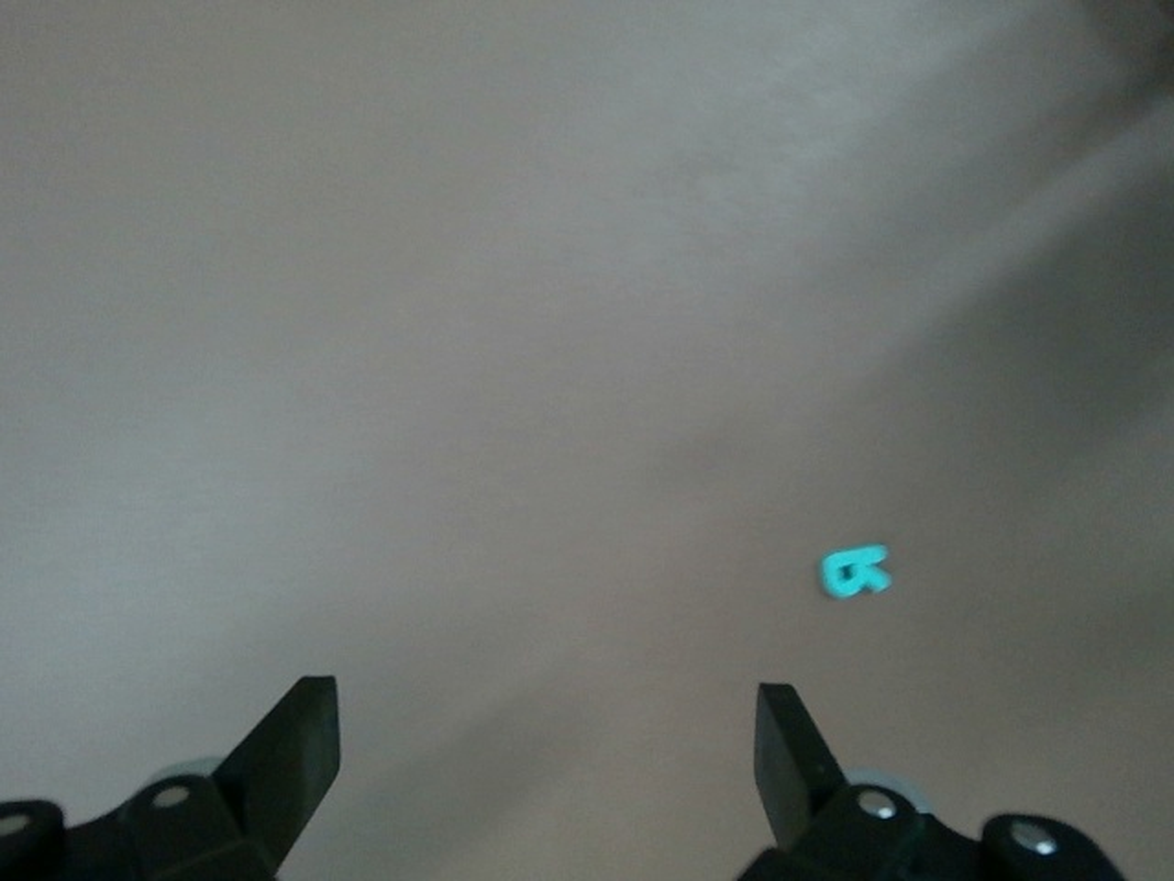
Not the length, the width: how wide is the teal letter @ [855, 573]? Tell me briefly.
Around 0.04 metres across.
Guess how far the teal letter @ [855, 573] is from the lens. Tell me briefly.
0.40 metres, roughly.
